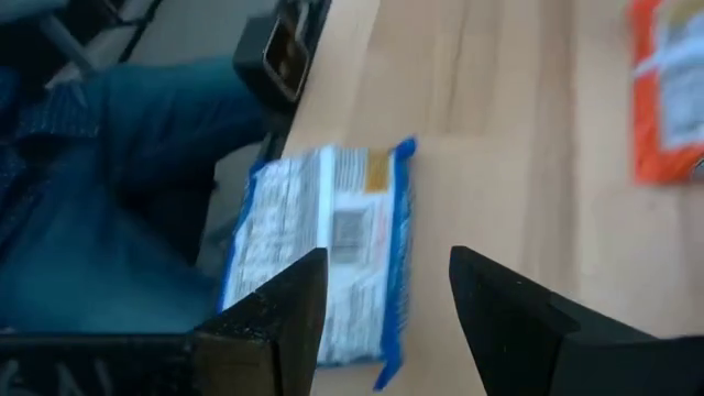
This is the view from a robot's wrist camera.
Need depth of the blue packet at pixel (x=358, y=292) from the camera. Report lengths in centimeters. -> 17.1
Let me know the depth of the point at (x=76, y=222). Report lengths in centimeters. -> 50.8
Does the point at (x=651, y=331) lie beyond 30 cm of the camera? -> no
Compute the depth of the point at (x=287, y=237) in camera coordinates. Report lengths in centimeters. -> 19.5
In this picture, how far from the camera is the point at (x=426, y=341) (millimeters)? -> 184
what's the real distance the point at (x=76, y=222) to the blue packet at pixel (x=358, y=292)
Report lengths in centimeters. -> 52.4
